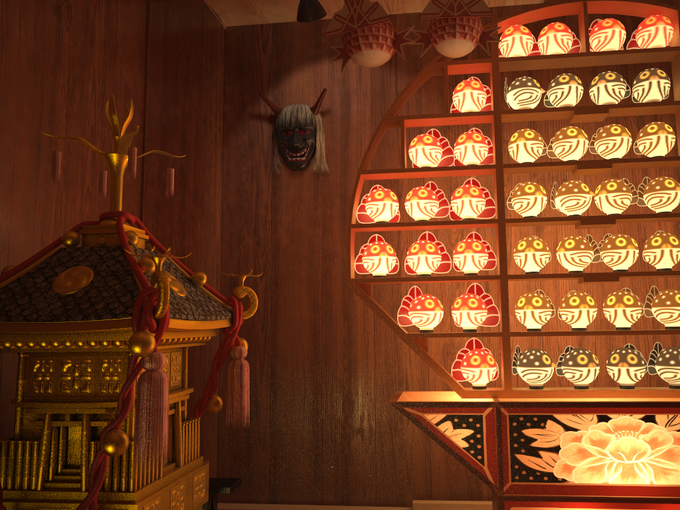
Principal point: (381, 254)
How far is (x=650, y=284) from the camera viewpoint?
9.22 feet

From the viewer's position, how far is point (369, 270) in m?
2.37

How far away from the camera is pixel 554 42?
2358 mm

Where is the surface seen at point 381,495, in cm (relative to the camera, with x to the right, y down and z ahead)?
(0, 116, 284)

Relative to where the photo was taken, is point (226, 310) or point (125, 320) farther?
point (226, 310)

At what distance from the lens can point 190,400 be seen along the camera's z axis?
105 inches

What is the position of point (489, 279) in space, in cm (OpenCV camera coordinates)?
(42, 10, 229)

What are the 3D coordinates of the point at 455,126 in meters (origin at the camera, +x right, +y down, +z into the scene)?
(0.38, -0.66, 3.01)

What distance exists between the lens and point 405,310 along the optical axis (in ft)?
7.81

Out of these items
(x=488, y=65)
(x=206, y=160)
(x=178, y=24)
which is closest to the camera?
(x=488, y=65)

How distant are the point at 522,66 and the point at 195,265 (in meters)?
1.71

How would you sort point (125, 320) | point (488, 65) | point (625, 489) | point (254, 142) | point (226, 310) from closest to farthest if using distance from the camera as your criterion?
point (125, 320), point (226, 310), point (625, 489), point (488, 65), point (254, 142)

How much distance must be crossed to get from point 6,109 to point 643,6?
7.49ft

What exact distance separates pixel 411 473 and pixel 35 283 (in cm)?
201

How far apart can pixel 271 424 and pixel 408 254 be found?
1.23 meters

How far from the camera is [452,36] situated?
6.99 feet

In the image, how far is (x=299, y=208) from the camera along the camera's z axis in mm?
3049

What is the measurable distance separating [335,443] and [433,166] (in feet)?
4.72

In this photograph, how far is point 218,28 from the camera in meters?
3.13

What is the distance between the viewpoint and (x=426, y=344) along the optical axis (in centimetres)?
232

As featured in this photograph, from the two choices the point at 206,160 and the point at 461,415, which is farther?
the point at 206,160

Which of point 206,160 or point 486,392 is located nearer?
point 486,392

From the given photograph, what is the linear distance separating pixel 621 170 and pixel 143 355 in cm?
246
